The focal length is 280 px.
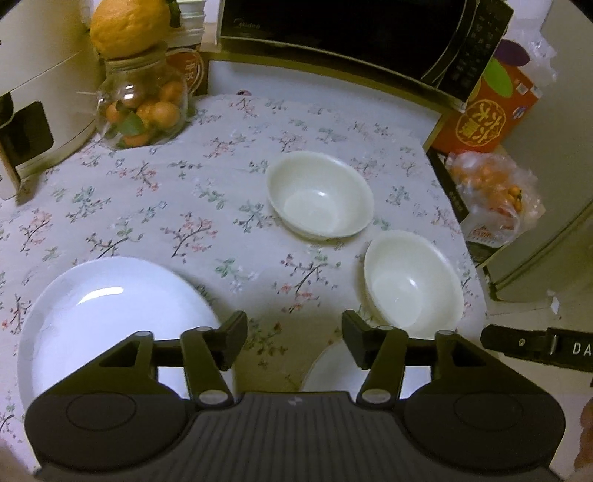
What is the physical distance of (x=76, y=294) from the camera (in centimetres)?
16.2

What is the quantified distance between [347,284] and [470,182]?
0.504 metres

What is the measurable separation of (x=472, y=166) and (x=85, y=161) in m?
0.782

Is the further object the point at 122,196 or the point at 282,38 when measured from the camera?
the point at 282,38

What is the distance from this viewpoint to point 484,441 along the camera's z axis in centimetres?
3.6

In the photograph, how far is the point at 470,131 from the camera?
575mm

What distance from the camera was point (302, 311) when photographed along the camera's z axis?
0.774 feet

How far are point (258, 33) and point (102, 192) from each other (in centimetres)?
29.8

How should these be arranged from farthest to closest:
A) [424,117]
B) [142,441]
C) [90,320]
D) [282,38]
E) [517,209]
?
[517,209] → [424,117] → [282,38] → [90,320] → [142,441]

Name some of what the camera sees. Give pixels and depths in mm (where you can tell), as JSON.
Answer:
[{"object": "floral tablecloth", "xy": [208, 207], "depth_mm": 271}, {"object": "white appliance", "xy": [40, 92]}, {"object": "red box", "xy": [489, 111], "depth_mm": 505}, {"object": "large white plate", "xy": [111, 315], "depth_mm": 171}, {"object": "large citrus fruit", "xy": [129, 26]}, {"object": "black microwave", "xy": [355, 33], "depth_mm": 298}]

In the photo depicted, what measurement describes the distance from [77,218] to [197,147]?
0.169 m

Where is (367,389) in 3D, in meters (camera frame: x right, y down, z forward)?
(0.019, 0.035, 0.061)

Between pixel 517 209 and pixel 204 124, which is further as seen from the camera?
pixel 517 209

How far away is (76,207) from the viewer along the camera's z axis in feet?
0.756

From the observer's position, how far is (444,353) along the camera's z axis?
0.244ft

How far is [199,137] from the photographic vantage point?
32.8 centimetres

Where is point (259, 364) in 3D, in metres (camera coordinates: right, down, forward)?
(-0.027, 0.089, 0.202)

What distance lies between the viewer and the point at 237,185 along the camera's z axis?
297 mm
